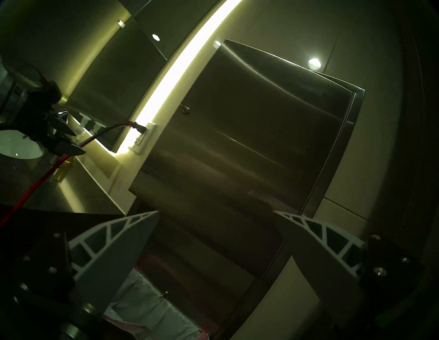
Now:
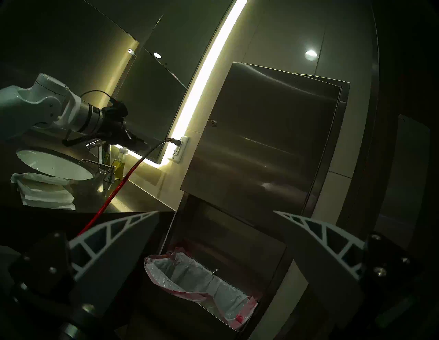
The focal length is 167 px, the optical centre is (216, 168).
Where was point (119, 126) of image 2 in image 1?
[51, 95]
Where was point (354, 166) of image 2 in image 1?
[356, 195]
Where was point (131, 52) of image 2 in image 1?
[120, 24]
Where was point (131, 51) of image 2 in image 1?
[121, 23]
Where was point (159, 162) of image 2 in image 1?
[115, 150]
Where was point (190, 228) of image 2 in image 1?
hidden
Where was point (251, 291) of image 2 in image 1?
[206, 322]
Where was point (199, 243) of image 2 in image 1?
[149, 258]
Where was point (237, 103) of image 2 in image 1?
[221, 90]
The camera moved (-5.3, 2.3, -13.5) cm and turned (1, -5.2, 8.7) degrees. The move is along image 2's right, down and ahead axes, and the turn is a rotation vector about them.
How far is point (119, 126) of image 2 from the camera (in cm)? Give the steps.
Same point in image 1: (51, 95)
Lens distortion: too large to triangulate
Depth ≈ 41.2 cm
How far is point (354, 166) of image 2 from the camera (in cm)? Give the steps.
Same point in image 1: (356, 195)
Lens distortion: too large to triangulate
Depth ≈ 43.2 cm
